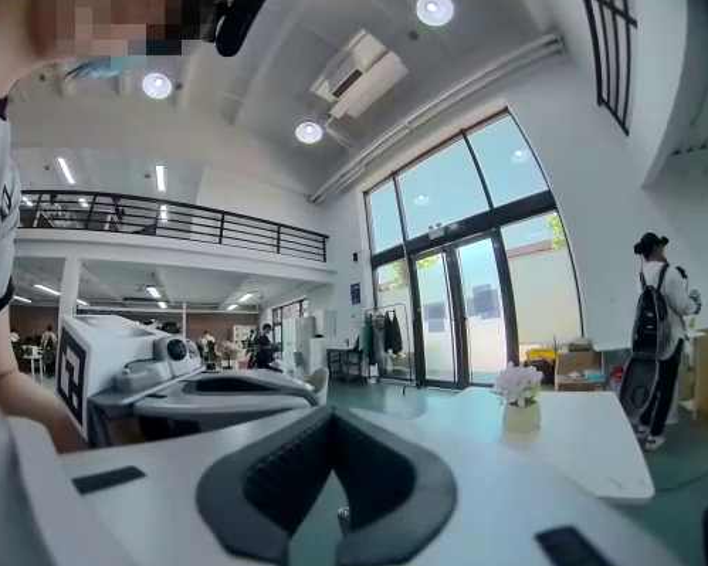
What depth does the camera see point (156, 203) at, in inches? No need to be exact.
~125 inches.

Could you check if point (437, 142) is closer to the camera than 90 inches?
No.

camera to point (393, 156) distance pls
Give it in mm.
~4036 millimeters.

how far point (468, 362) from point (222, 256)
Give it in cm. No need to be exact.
~473 centimeters.

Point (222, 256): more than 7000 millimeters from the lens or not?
No.

